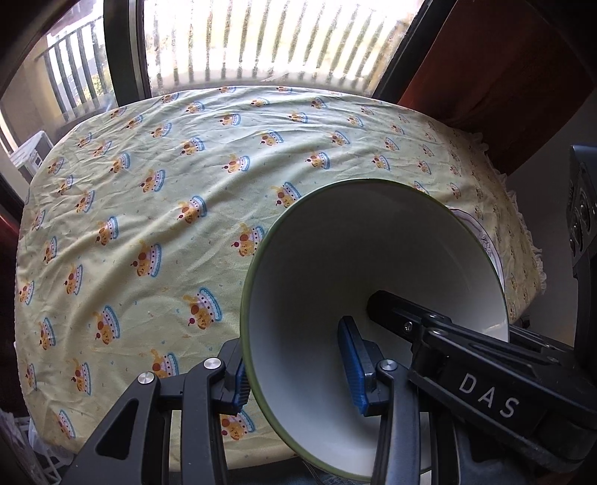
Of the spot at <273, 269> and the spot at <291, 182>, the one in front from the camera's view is the spot at <273, 269>.
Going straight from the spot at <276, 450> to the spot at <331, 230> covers eight inches.
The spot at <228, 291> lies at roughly eight inches from the camera.
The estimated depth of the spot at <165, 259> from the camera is eight inches.
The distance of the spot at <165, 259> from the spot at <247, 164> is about six inches.
